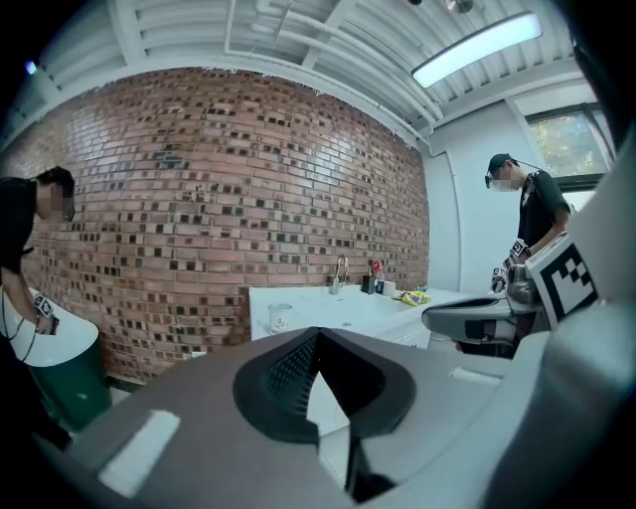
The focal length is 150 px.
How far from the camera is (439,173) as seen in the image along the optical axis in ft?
4.83

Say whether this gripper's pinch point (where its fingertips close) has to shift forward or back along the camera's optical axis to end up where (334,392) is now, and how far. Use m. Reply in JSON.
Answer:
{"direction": "back", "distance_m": 0.030}

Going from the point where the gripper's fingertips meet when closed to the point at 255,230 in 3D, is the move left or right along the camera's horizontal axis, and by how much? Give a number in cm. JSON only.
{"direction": "left", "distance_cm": 34.2}

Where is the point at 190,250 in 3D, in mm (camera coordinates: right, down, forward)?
(-647, -17, 630)

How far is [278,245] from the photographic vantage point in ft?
2.73

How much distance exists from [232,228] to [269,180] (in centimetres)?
34.9

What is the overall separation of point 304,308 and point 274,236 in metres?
0.42

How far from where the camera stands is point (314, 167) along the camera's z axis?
36.31 inches

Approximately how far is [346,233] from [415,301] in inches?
24.59

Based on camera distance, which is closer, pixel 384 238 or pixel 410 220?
pixel 384 238

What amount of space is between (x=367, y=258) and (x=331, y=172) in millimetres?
692

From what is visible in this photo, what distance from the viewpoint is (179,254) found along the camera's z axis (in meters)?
0.60

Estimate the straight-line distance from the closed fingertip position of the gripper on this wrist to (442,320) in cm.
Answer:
12.8

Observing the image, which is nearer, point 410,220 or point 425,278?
point 410,220

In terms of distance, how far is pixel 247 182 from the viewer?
29.48 inches

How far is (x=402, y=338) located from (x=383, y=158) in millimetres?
1484

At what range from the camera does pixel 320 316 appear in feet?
2.06

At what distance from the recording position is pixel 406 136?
1.51m

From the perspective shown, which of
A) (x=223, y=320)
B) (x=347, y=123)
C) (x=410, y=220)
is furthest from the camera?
(x=410, y=220)

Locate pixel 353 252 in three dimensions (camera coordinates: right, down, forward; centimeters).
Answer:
(25.9, -1.0, 105.8)

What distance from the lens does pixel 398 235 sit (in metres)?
1.30

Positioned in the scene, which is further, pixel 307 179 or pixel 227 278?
pixel 307 179

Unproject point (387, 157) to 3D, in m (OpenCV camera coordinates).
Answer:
(0.696, -0.958, 1.266)

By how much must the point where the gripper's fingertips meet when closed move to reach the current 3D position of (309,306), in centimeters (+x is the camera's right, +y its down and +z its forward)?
(-4.6, 21.4, 61.4)

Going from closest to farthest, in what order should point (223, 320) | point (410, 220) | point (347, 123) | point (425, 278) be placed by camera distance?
point (223, 320) → point (347, 123) → point (410, 220) → point (425, 278)

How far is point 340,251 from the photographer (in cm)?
101.0

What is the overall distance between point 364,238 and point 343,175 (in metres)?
0.49
